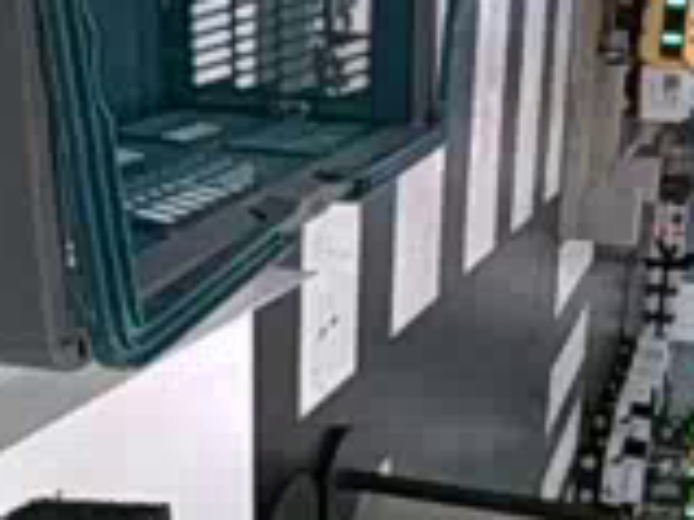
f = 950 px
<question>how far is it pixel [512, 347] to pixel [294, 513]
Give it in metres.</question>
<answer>It comes to 3.024 m.</answer>
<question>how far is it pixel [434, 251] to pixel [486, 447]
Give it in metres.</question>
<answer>It comes to 1.798 m.</answer>
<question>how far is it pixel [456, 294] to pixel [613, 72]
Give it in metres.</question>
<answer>It comes to 4.215 m.</answer>
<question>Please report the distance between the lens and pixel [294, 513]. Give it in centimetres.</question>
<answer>Depth: 266.3 cm.</answer>
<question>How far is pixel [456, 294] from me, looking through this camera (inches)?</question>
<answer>Roughly 162.7 in.</answer>
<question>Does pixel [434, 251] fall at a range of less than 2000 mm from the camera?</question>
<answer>no</answer>
